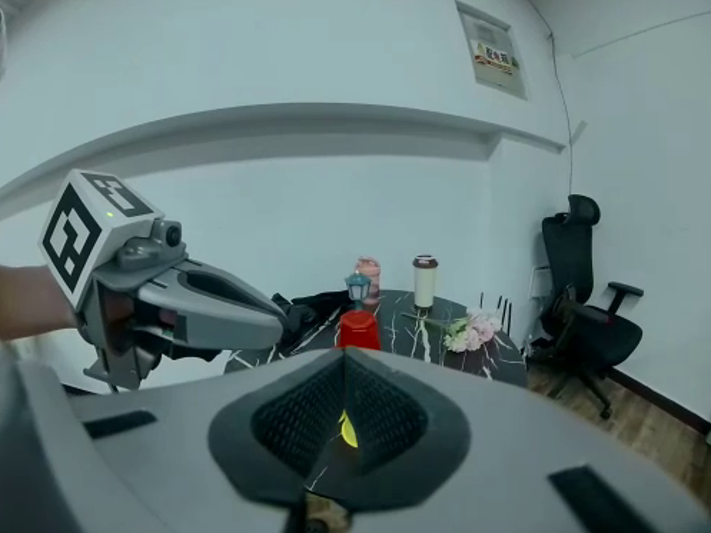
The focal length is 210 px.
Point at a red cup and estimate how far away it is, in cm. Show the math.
Position in the image: (356, 325)
Edge pixels: (341, 328), (377, 330)
Size in pixels = √((377 − 341)² + (330 − 328)²) = 36 px
True size ≈ 4.5 cm
Depth = focal length × true size / size in pixels = 210 × 4.5 / 36 = 26.2 cm
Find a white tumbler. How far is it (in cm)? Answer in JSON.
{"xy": [424, 266], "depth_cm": 70.4}
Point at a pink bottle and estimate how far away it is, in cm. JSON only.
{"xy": [366, 266], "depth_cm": 80.0}
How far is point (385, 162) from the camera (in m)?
0.919
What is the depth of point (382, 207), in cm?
94.8
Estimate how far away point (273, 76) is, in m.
0.625
